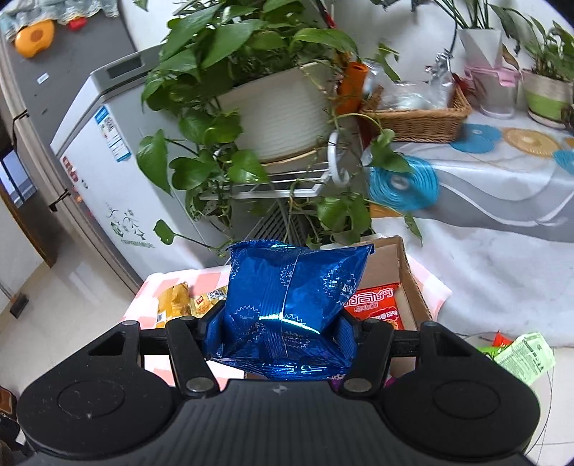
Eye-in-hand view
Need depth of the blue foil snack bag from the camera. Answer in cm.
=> 11.5 cm
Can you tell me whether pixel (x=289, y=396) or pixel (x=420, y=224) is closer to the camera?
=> pixel (x=289, y=396)
